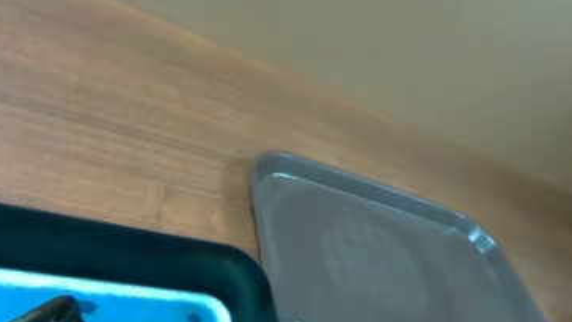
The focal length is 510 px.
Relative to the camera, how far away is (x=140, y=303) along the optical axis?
0.951 ft

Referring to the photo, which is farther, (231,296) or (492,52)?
(492,52)

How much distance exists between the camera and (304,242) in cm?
40.2

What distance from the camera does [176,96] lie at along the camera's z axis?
482 millimetres

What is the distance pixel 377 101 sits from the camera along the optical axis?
0.701m

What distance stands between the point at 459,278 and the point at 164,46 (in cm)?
37.7

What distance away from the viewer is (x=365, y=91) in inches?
27.11

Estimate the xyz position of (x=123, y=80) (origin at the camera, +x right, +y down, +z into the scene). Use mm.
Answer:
(-139, -70, 457)

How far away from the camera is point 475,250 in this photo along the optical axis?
0.531 m

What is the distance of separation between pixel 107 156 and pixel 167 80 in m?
0.140

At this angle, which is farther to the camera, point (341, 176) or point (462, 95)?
point (462, 95)

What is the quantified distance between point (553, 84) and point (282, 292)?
0.585 metres

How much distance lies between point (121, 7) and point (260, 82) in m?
0.167

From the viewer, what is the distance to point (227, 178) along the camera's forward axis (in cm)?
42.4

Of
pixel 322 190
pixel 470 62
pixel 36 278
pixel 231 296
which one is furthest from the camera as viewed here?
pixel 470 62

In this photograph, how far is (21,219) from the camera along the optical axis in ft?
0.850

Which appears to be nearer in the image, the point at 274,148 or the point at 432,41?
the point at 274,148

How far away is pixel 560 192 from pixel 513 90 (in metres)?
0.260

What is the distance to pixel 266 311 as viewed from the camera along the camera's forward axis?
28.9 centimetres

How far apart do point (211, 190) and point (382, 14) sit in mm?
348

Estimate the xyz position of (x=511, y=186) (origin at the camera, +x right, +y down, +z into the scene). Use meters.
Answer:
(0.346, 0.039, 0.751)

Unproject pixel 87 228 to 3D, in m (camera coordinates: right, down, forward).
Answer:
(-0.099, 0.034, 0.271)

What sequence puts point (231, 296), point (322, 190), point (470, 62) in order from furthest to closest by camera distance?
1. point (470, 62)
2. point (322, 190)
3. point (231, 296)
